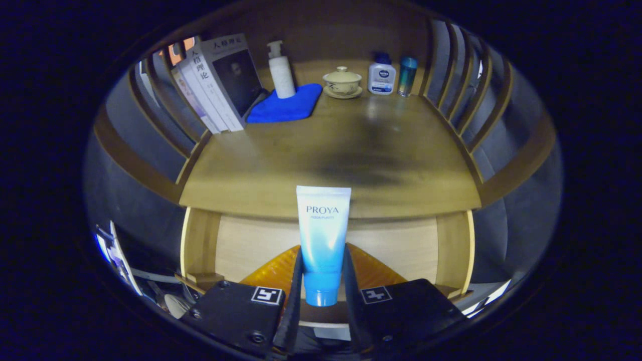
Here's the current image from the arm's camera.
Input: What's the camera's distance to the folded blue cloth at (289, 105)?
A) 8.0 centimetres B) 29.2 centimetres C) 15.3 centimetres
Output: B)
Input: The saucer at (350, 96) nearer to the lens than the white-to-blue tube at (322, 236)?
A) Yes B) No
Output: B)
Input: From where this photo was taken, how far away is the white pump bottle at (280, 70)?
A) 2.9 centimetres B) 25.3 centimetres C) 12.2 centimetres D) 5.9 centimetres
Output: B)
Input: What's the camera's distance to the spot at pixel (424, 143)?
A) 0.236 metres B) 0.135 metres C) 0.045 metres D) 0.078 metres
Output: A)
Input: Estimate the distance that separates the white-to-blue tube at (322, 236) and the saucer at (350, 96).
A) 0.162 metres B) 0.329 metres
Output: B)
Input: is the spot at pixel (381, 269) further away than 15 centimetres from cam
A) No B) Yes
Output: A)
